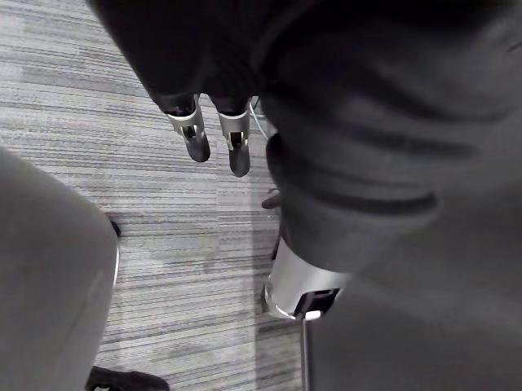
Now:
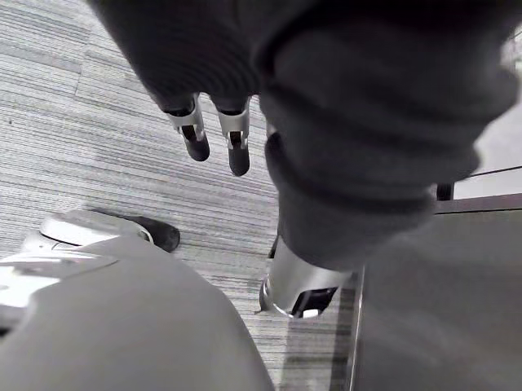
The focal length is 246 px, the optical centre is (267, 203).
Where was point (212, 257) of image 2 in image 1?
[159, 244]
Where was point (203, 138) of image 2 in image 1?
on the gripper
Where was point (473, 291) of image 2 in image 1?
hidden
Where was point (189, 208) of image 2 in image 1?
[122, 198]
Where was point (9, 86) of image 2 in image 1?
out of view
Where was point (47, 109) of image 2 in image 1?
out of view
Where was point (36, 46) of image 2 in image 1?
out of view
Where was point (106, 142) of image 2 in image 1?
[13, 141]
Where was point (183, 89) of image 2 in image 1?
on the gripper
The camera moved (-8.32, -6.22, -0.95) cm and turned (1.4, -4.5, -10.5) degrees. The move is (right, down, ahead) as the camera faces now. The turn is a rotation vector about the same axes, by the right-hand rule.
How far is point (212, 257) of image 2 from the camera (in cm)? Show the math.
In image 1: (159, 244)
Lens distortion: small
Without the rotation = (159, 244) rotated by (-1.4, 4.5, 10.5) degrees = (175, 231)
Parallax in x = 175 − 212 = -37 px
Pixels from centre = 175 − 267 = -92 px
Depth = (focal length × move right − pixels from centre × move ahead) ÷ parallax = (246 × (-8.32) − (-92) × (-0.95)) ÷ (-37) = (-2046.72 − 87.4) ÷ (-37) = -2134.12 ÷ (-37) = 57.7 cm
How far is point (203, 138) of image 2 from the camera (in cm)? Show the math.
In image 1: it moves with the camera, so can't triangulate
Depth ≈ 17.7 cm
